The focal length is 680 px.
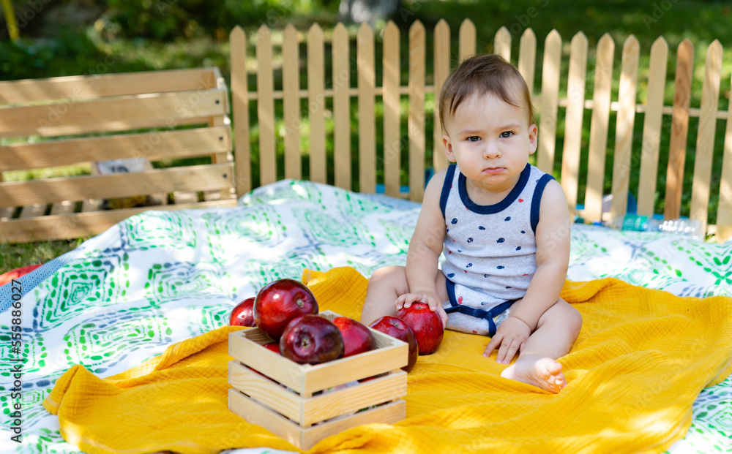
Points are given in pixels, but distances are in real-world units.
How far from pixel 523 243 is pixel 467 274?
0.28 meters

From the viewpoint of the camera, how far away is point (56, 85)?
457cm

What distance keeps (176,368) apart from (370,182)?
2971 mm

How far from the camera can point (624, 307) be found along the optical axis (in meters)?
3.22

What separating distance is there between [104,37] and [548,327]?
32.1 ft

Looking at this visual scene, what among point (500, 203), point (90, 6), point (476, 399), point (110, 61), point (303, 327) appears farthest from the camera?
point (90, 6)

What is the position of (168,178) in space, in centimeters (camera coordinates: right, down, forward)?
(-135, -34, 465)

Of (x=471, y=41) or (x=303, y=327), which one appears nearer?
(x=303, y=327)

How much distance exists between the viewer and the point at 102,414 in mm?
2334

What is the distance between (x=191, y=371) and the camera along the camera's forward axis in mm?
2611

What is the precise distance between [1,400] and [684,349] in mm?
2658

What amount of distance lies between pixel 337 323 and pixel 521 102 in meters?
1.14

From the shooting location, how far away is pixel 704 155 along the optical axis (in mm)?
4605

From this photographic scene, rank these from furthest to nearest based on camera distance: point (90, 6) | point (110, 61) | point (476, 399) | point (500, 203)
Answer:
point (90, 6) → point (110, 61) → point (500, 203) → point (476, 399)

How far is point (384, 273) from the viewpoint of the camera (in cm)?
304

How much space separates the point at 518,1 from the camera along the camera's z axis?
14.5 meters

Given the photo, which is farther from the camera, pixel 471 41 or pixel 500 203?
pixel 471 41

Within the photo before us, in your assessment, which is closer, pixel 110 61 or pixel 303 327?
pixel 303 327

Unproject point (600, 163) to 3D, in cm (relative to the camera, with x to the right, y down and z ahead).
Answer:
(170, -46, 491)

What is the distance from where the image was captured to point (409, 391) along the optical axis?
245cm

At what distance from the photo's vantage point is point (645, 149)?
4719 mm

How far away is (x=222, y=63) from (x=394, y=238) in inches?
246

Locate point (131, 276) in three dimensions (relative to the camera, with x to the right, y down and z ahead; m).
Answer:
(-1.22, 0.26, 3.52)
